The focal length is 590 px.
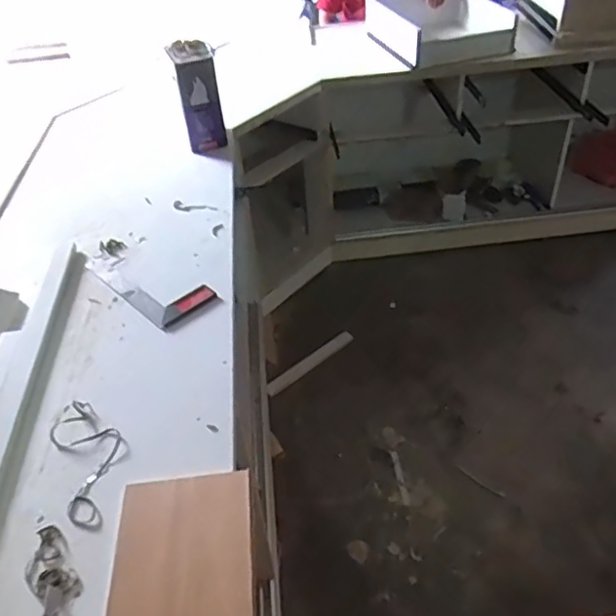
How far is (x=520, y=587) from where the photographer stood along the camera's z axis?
1.406m

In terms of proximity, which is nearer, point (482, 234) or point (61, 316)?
point (61, 316)

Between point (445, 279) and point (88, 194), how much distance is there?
131.8cm

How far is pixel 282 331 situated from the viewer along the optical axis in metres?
2.150

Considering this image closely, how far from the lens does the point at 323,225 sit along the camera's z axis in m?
2.456

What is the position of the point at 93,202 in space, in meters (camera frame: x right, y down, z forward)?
(-0.537, -0.264, 1.467)

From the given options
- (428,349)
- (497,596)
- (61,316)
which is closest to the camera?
(61,316)

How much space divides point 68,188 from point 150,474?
0.986 m

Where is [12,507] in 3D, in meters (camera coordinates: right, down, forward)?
(-0.409, 0.276, 0.813)

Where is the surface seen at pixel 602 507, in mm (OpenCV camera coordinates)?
(827, 559, 1646)

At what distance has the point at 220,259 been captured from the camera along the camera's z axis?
1233 millimetres

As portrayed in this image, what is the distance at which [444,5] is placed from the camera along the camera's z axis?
2393 millimetres

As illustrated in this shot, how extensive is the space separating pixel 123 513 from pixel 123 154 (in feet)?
3.828

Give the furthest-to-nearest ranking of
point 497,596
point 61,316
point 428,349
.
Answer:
point 428,349 → point 497,596 → point 61,316

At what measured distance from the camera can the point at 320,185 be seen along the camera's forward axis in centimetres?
235.8

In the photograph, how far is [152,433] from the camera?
894 mm

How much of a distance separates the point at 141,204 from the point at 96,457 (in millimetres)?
764

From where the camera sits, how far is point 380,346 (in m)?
2.147

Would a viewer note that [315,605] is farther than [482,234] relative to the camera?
No

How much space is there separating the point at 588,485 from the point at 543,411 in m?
0.255

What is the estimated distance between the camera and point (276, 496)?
167.2cm

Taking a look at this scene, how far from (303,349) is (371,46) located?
1.246m

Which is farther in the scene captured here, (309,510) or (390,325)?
(390,325)
